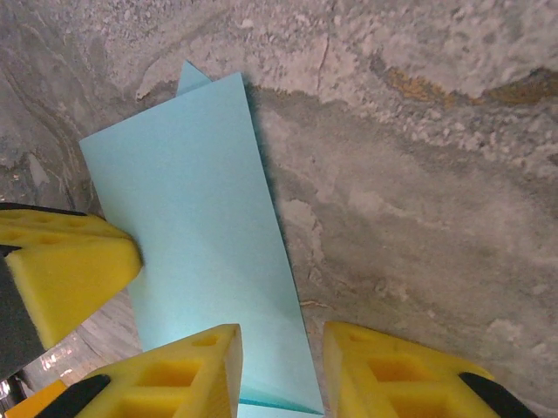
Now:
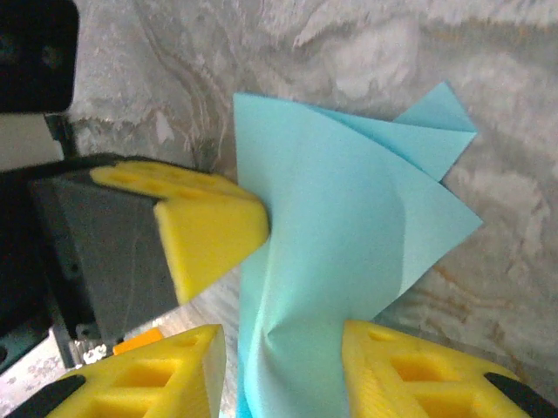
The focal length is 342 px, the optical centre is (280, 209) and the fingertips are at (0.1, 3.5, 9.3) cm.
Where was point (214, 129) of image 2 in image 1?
[84, 171]
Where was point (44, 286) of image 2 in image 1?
out of view
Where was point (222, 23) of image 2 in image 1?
[76, 74]
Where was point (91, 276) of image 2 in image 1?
out of view
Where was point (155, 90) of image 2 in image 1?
[24, 133]
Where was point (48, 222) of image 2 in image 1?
out of view
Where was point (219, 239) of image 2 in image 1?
[84, 278]
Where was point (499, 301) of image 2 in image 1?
[309, 302]
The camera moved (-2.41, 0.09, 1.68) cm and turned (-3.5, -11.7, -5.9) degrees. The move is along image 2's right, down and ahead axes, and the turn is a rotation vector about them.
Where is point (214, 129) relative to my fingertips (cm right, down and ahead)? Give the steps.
In image 1: (84, 171)
Lens distortion: small
With the camera's turn undone = (84, 171) rotated by (3.5, 11.7, 5.9) degrees = (172, 139)
Disparity in x = 172 − 214 = -42 px
Pixels from centre = 172 − 280 = -108 px
Depth = (focal length × move right − pixels from centre × move ahead) ÷ disparity = (342 × (-2.41) − (-108) × 1.68) ÷ (-42) = (-824.22 − (-181.44)) ÷ (-42) = -642.78 ÷ (-42) = 15.3 cm
Right of the camera = (x − centre x) × depth ÷ focal length = (214 − 280) × 15.3 ÷ 342 = -3.0 cm
Down from the camera = (y − centre y) × depth ÷ focal length = (129 − 209) × 15.3 ÷ 342 = -3.6 cm
From the fingertips = (right, down, depth) − fingertips = (-3.0, -3.6, 15.3) − (0.1, 3.5, 9.3) = (-3.1, -7.1, 6.0) cm
Between the fingers? no
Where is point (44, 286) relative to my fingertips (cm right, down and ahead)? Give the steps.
In image 1: out of view, so can't triangulate
Depth ≈ 12.0 cm
Right of the camera = (x − centre x) × depth ÷ focal length = (44 − 280) × 12.0 ÷ 342 = -8.3 cm
Down from the camera = (y − centre y) × depth ÷ focal length = (286 − 209) × 12.0 ÷ 342 = 2.7 cm
From the fingertips = (right, down, depth) − fingertips = (-8.3, 2.7, 12.0) − (0.1, 3.5, 9.3) = (-8.4, -0.8, 2.7) cm
Between the fingers? no
